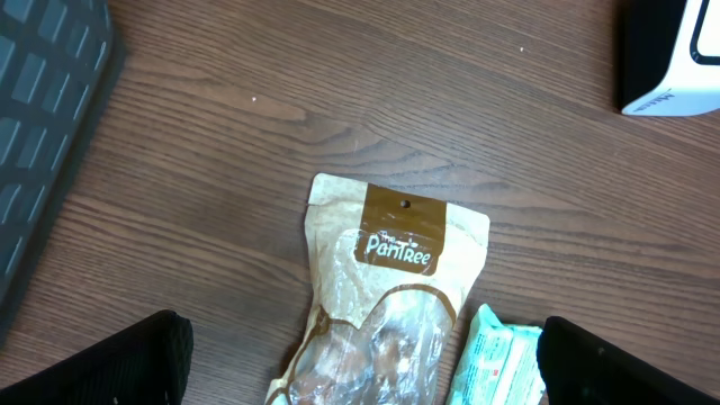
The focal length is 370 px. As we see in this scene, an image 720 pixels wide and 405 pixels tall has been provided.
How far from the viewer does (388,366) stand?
0.907 feet

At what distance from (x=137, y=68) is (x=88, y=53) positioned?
62 millimetres

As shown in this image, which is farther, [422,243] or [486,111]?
[486,111]

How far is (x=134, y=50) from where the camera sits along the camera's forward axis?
293 mm

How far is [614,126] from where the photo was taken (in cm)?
33.5

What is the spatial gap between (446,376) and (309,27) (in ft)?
1.041

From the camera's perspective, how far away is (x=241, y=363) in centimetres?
29.4

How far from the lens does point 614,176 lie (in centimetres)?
33.3

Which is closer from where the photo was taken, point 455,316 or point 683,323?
point 455,316

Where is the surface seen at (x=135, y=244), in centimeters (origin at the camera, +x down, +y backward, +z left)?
(3.3, -28.8, 17.9)

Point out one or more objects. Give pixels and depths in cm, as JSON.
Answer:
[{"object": "snack pouch", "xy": [387, 294], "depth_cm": 28.3}]

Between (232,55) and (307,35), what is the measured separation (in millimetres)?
65

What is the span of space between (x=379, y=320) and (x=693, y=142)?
13.43 inches

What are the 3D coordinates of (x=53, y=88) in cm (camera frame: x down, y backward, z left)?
(-6.8, -21.3, 18.1)

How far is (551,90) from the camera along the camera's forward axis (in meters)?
0.330

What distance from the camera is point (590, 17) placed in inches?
13.24

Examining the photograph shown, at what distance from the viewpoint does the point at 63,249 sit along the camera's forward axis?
0.283 meters

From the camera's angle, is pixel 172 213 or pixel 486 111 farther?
pixel 486 111
